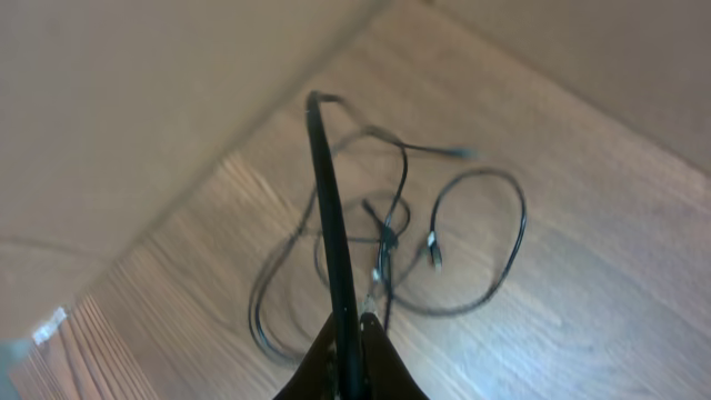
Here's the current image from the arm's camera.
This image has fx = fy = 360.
(1) Let me know whether the spot at [559, 91] is farther from the camera than 300 mm. (Y/N)
Solution: Y
(2) How far apart, point to point, are the spot at [517, 267] and the spot at [501, 281]?
Solution: Approximately 27 mm.
(3) what is distance of the spot at [182, 248] to the camera
Solution: The spot at [182, 248] sits about 502 mm away.
(4) Estimate the camera's range to the spot at [160, 32].
Solution: About 354 mm.
(5) Say the depth of the spot at [501, 281].
Solution: Roughly 437 mm.
